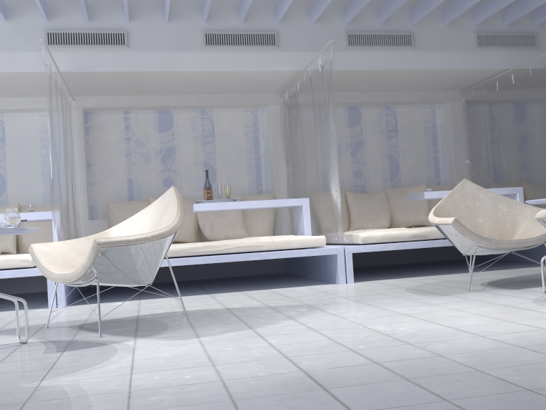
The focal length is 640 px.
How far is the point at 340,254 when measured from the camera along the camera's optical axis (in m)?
5.08

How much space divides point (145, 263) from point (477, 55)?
4684 millimetres

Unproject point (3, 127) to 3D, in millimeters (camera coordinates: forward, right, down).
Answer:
(6745, -2830, -807)

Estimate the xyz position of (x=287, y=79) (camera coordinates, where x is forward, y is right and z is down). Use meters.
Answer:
(6.49, 0.15, -1.28)

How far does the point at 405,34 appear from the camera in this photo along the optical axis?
20.9ft

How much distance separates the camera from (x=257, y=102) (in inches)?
279

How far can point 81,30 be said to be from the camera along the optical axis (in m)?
5.76

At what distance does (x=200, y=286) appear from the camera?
5845 mm

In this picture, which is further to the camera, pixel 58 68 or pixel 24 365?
pixel 58 68

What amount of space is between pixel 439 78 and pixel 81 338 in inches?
201

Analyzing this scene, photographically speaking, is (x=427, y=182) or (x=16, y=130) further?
(x=427, y=182)

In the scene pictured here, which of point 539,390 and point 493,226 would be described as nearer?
point 539,390

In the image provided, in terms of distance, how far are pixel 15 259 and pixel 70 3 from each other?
2494mm

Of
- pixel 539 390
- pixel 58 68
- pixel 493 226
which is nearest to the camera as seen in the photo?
pixel 539 390

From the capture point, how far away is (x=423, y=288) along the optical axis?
4.33m

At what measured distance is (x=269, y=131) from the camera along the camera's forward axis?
718 cm

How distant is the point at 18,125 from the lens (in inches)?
267

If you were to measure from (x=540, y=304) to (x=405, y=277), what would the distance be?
2.16 m

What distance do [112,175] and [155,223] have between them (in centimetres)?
346

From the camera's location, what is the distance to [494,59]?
6577mm

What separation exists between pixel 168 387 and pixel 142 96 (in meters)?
5.33

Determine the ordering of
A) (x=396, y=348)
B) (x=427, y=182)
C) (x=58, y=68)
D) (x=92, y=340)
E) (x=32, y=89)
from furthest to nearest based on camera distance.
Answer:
1. (x=427, y=182)
2. (x=32, y=89)
3. (x=58, y=68)
4. (x=92, y=340)
5. (x=396, y=348)

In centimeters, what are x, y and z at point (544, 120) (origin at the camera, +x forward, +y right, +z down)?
(599, 257, -80)
